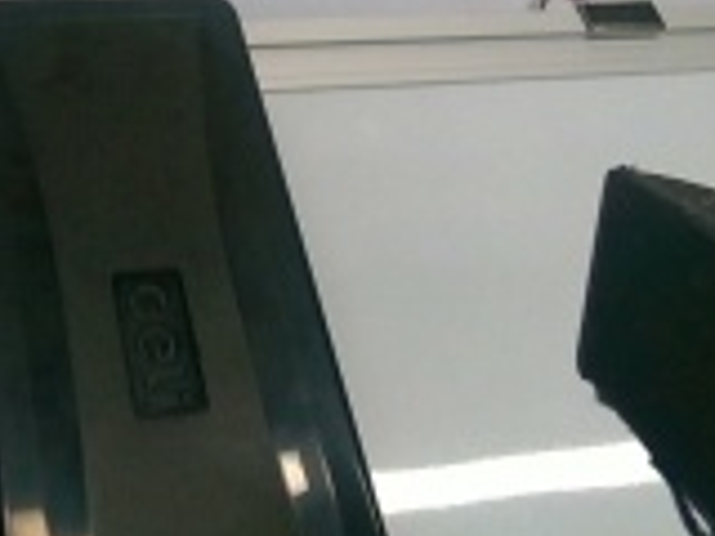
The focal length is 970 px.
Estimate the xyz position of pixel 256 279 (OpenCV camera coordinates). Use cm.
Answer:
(-1.5, 0.2, 14.1)

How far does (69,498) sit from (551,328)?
10.3 cm

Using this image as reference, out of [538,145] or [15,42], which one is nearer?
[15,42]

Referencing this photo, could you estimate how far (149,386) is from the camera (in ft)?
0.421

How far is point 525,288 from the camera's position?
194 mm

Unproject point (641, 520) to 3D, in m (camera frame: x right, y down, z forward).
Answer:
(0.046, 0.042, 0.180)

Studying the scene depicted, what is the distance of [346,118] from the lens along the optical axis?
196 mm

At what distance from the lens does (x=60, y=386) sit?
125mm

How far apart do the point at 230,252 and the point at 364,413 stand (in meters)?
0.044

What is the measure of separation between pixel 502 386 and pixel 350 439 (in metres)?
0.055

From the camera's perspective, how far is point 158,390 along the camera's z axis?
0.129m

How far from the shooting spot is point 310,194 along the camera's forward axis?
7.34 inches

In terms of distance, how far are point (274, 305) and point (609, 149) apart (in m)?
0.102

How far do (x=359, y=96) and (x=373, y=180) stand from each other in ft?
0.063

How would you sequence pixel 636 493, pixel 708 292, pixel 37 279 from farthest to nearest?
pixel 636 493, pixel 37 279, pixel 708 292

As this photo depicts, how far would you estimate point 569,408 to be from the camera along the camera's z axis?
0.608 feet

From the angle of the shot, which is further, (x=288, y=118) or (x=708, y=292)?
(x=288, y=118)

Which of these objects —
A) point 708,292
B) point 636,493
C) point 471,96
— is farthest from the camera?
point 471,96

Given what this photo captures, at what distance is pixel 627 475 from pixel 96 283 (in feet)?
0.333

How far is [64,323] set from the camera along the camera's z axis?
12.9cm

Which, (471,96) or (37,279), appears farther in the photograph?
(471,96)

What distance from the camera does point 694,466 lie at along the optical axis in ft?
0.311

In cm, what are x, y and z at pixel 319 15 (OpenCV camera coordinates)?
(-0.9, -5.7, 21.9)
